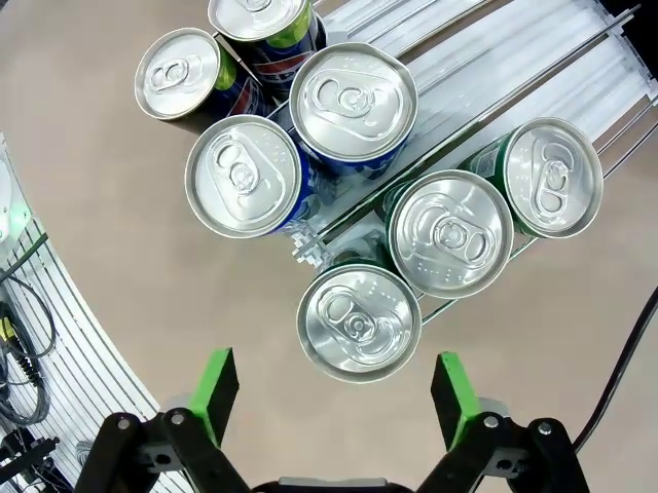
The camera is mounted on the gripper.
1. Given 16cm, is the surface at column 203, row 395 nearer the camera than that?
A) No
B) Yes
B) Yes
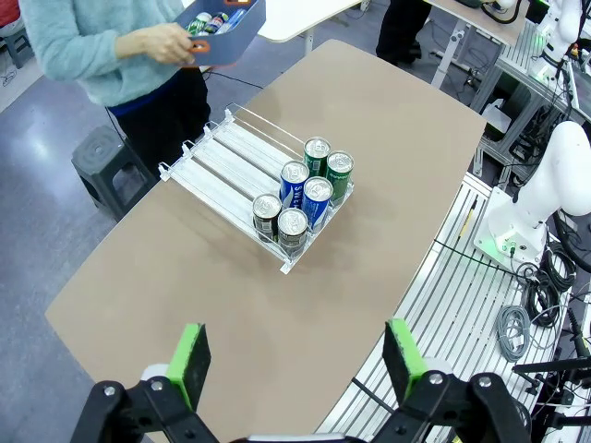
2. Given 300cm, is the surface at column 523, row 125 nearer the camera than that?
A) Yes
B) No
A) Yes
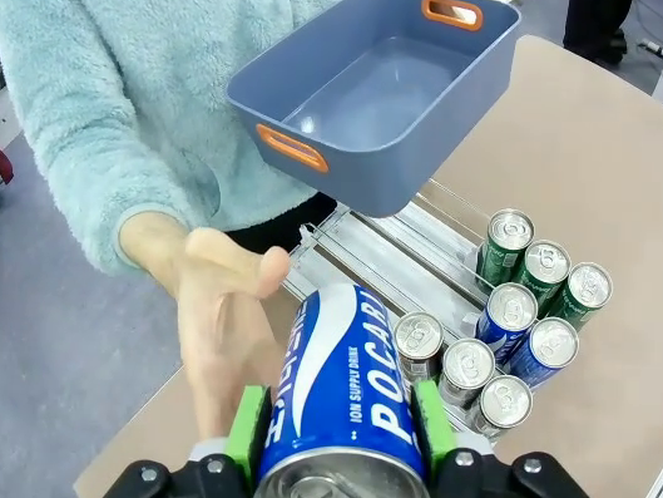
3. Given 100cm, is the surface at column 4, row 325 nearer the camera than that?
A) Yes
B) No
B) No
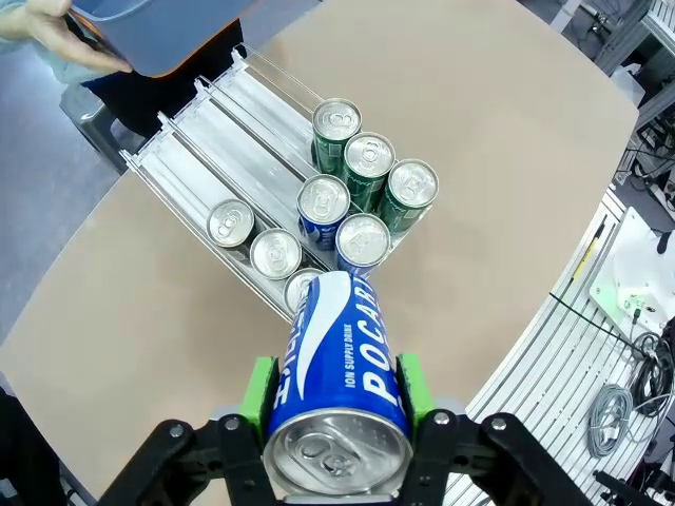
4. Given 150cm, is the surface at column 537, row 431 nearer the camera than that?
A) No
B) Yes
B) Yes
